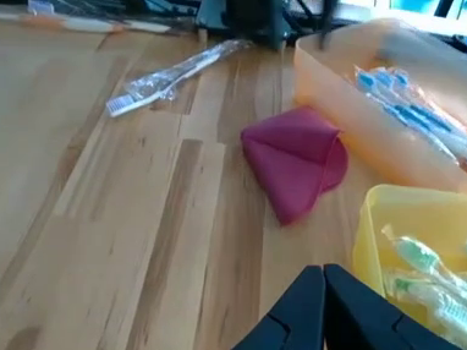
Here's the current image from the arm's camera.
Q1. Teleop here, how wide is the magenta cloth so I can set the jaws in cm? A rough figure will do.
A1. Roughly 9 cm.

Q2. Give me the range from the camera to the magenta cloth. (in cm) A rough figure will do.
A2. Roughly 40 cm.

